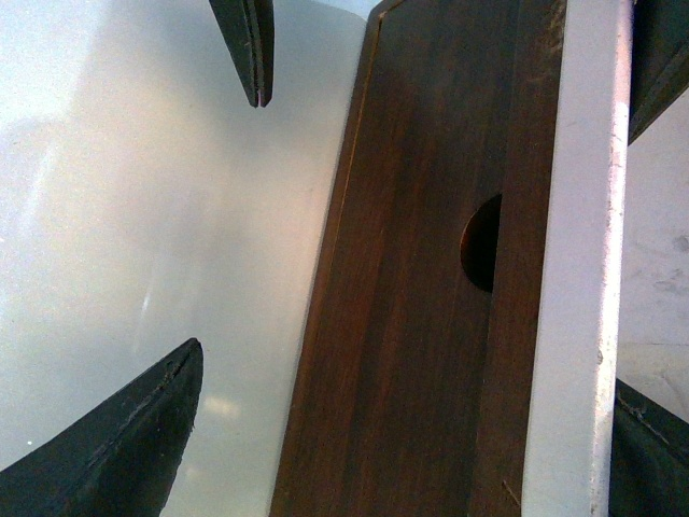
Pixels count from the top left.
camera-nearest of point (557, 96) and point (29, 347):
point (557, 96)
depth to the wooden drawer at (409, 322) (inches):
7
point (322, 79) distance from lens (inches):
10
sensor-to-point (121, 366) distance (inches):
7
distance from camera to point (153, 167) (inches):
8
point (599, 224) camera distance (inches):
3
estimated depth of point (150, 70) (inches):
8
